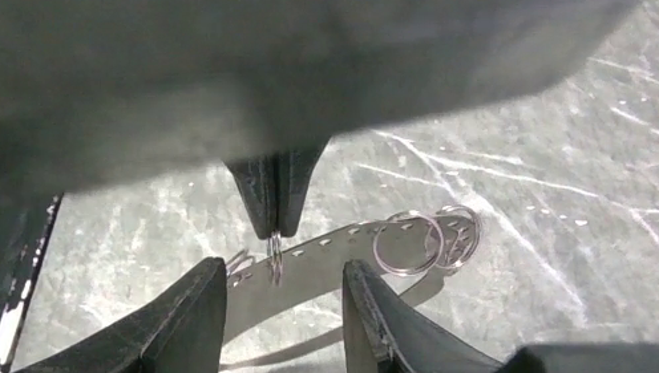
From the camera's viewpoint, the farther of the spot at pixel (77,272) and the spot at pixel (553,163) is the spot at pixel (553,163).
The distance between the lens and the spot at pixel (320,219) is 0.352 m.
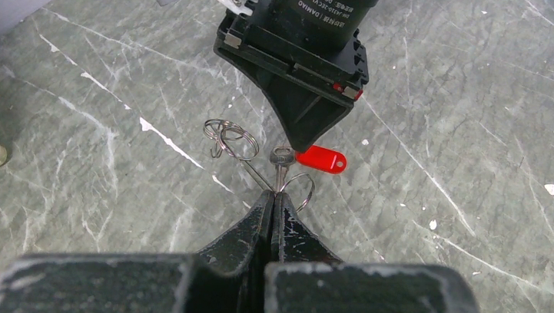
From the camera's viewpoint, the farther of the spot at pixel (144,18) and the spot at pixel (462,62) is the spot at pixel (144,18).
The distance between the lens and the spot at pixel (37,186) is 0.340 m.
